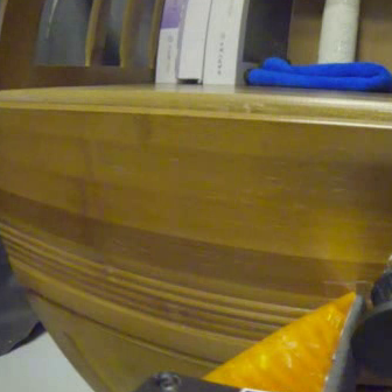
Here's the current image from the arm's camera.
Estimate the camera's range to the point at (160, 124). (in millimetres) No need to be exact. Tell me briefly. 165 mm from the camera.
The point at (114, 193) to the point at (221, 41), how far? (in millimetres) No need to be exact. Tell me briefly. Just about 238 mm.
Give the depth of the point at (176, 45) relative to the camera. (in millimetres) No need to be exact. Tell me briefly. Depth: 377 mm.
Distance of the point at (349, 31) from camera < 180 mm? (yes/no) no
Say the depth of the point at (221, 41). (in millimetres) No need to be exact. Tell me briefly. About 350 mm.
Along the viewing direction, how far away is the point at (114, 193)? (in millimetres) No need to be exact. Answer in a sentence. I'd estimate 194 mm.
